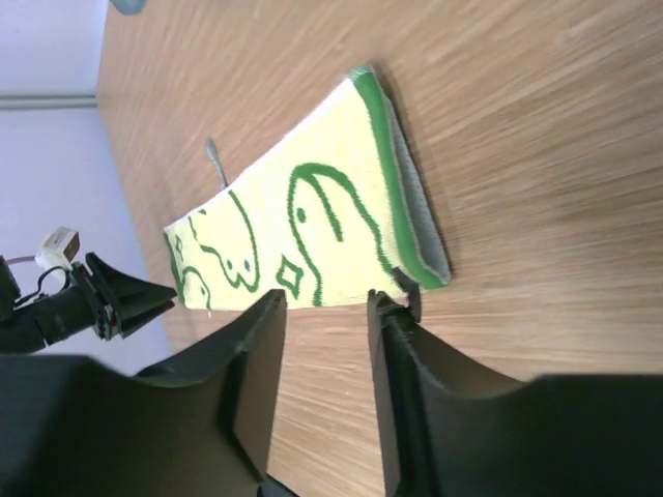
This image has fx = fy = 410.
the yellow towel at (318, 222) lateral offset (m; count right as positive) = -0.008
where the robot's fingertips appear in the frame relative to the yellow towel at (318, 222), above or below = below
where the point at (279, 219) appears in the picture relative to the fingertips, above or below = above
